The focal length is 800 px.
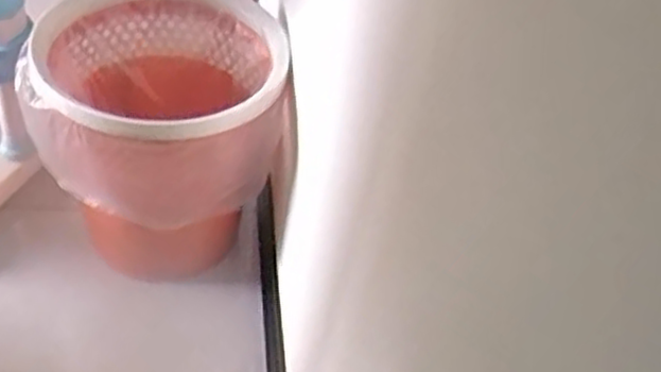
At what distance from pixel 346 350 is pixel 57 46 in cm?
45.4

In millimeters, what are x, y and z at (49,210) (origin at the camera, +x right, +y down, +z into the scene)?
(-359, 32, 1005)

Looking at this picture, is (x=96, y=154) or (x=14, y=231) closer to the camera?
(x=96, y=154)

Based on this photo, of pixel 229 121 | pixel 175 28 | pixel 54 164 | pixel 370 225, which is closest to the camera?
pixel 370 225

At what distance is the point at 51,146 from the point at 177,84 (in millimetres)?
185

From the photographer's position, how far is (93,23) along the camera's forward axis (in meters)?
0.90

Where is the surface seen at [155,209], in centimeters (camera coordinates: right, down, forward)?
(-18.4, 2.5, 83.1)

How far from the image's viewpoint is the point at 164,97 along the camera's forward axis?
3.059 feet

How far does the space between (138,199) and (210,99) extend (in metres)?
0.19

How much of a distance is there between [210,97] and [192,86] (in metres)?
0.03

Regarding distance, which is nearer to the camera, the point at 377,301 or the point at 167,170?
the point at 377,301

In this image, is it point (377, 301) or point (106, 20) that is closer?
point (377, 301)

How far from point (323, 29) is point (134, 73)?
271 mm

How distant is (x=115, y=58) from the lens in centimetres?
91.8

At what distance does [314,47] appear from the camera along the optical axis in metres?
0.80

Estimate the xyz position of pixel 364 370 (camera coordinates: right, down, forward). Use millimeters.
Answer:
(24, 131, 581)

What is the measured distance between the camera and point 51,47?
32.29 inches

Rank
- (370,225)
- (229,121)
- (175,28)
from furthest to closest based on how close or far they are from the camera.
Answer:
(175,28)
(229,121)
(370,225)

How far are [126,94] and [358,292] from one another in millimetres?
463

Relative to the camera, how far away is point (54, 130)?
0.78 m

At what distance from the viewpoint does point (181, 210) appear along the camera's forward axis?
845 mm

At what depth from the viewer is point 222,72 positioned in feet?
3.10

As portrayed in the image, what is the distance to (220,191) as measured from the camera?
33.17 inches
